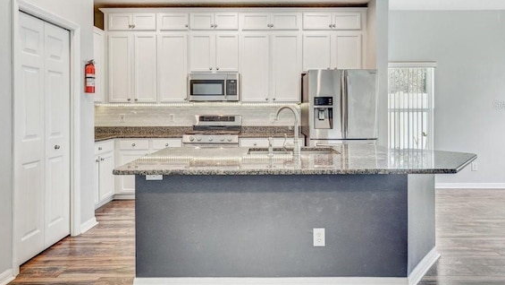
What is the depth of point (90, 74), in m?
3.260
